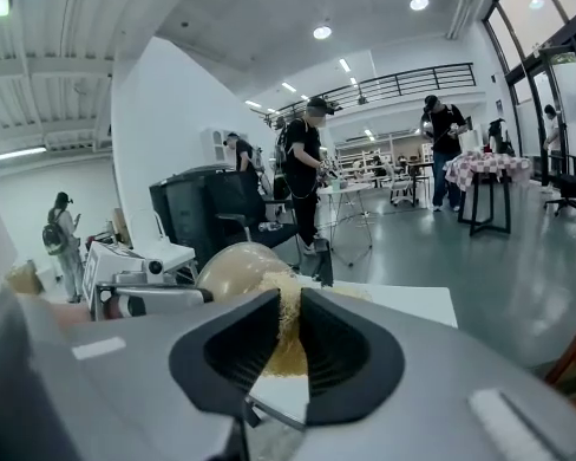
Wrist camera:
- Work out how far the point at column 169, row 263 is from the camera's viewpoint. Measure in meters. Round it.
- 1.00 m
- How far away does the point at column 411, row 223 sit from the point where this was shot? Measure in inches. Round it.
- 83 in
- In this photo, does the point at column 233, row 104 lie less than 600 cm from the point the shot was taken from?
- yep
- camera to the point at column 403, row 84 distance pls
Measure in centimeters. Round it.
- 380 cm
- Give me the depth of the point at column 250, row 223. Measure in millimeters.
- 1590 mm
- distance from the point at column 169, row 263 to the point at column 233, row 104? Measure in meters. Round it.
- 3.59 m
